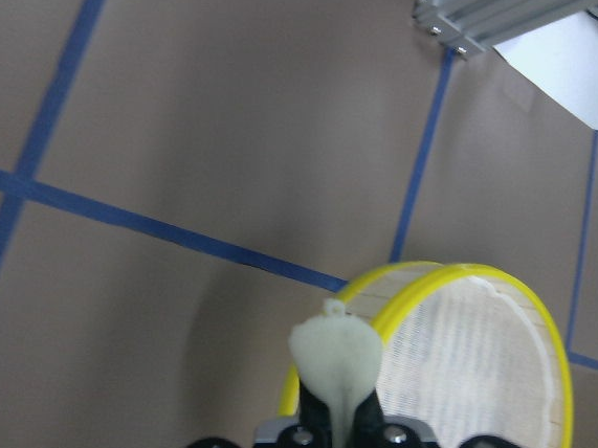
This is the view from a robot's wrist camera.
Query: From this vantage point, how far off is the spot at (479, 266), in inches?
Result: 12.2 inches, roughly.
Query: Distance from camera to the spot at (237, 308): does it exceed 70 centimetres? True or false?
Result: false
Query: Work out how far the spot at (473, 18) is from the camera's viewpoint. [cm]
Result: About 35.4 centimetres from the camera.
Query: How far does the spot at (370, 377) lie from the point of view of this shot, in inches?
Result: Roughly 5.8 inches.
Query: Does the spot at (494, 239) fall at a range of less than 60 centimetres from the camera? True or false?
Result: true
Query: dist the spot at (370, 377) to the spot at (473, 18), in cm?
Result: The distance is about 30.5 centimetres.
